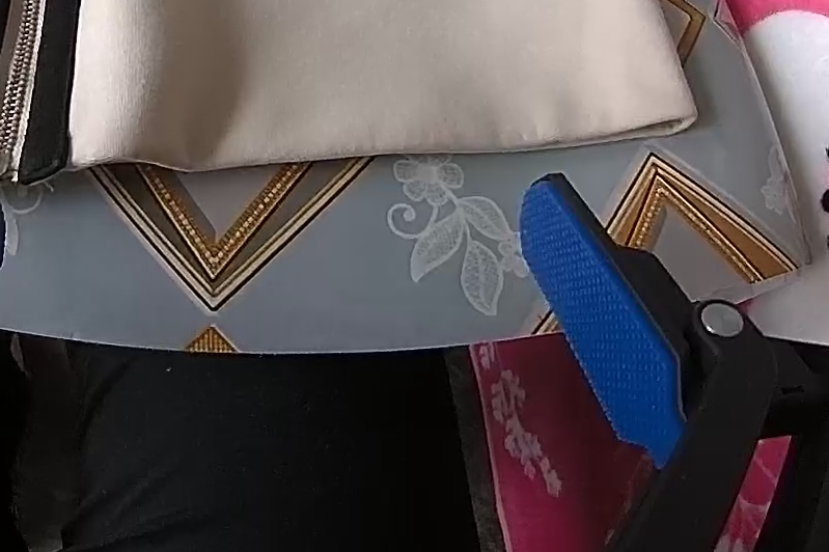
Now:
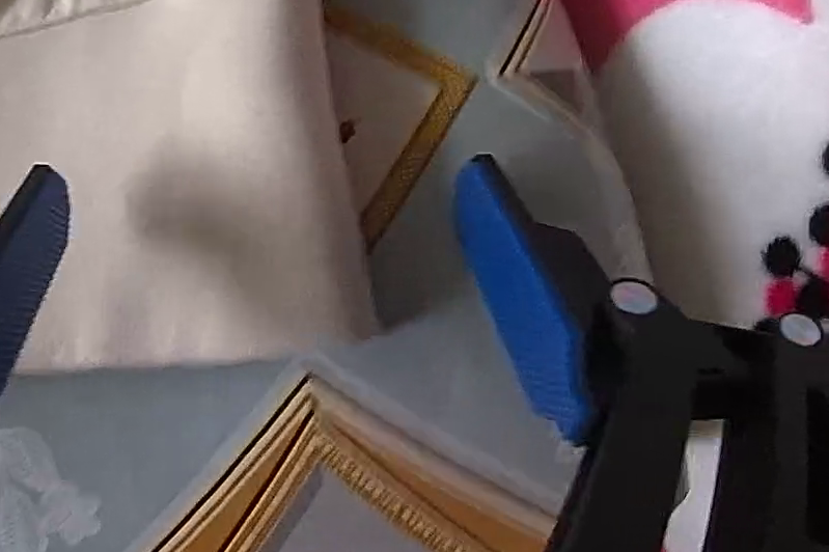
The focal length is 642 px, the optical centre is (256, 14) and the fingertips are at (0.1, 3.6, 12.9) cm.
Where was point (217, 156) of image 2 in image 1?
[614, 26]
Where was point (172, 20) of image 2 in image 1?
out of view
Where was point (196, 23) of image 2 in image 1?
out of view
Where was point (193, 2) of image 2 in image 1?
out of view
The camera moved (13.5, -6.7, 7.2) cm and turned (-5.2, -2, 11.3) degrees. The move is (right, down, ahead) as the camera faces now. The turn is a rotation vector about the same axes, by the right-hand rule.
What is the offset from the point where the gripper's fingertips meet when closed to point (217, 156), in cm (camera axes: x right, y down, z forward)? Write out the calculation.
In image 1: (614, 26)
Lens distortion: too large to triangulate
Estimated depth ≈ 12.3 cm
Right of the camera = (x − centre x) × depth ÷ focal length = (217 − 256) × 12.3 ÷ 642 = -0.7 cm
Down from the camera = (y − centre y) × depth ÷ focal length = (156 − 14) × 12.3 ÷ 642 = 2.7 cm
From the fingertips = (right, down, depth) − fingertips = (-0.7, 2.7, 12.3) − (0.1, 3.6, 12.9) = (-0.8, -0.9, -0.6) cm
Would the fingertips close on that exact spot? yes
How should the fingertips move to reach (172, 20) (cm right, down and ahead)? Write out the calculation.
In image 1: out of view, so can't triangulate
Estimated depth ≈ 14.4 cm
Right of the camera = (x − centre x) × depth ÷ focal length = (172 − 256) × 14.4 ÷ 642 = -1.9 cm
Down from the camera = (y − centre y) × depth ÷ focal length = (20 − 14) × 14.4 ÷ 642 = 0.1 cm
From the fingertips = (right, down, depth) − fingertips = (-1.9, 0.1, 14.4) − (0.1, 3.6, 12.9) = (-2.0, -3.5, 1.5) cm
Would the fingertips close on that exact spot? no
